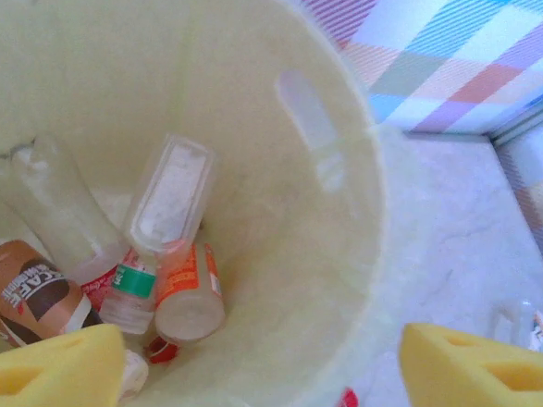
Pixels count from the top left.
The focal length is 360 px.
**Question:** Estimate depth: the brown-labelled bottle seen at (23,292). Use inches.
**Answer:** It's 9.5 inches away.

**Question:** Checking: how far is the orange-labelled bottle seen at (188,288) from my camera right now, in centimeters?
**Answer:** Its depth is about 29.3 centimeters.

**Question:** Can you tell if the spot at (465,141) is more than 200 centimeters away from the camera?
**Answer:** No.

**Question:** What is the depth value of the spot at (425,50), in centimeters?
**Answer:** It's roughly 49.4 centimeters from the lens.

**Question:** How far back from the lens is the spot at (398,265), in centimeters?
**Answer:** 16.2 centimeters from the camera.

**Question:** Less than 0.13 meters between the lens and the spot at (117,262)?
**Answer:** No.

